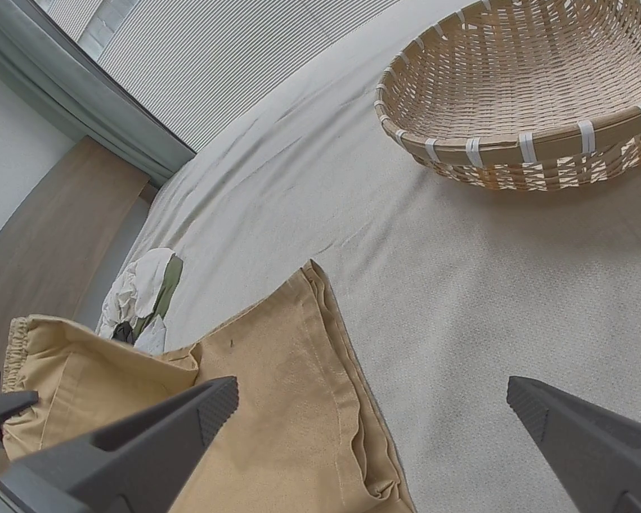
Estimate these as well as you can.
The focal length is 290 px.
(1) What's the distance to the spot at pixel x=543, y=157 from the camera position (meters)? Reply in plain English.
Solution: From the lens, the spot at pixel x=543, y=157 is about 0.118 m away.
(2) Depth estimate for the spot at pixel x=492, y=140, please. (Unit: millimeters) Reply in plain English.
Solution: The spot at pixel x=492, y=140 is at a depth of 131 mm.
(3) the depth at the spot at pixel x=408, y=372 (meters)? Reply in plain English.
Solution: The estimated depth of the spot at pixel x=408, y=372 from the camera is 0.186 m.
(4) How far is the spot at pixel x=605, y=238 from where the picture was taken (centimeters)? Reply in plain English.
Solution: The spot at pixel x=605, y=238 has a depth from the camera of 12.6 cm.
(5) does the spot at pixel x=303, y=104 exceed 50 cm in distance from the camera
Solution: yes
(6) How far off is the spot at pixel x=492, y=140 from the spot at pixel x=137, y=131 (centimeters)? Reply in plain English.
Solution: The 3D distance between the spot at pixel x=137, y=131 and the spot at pixel x=492, y=140 comes to 149.3 cm.
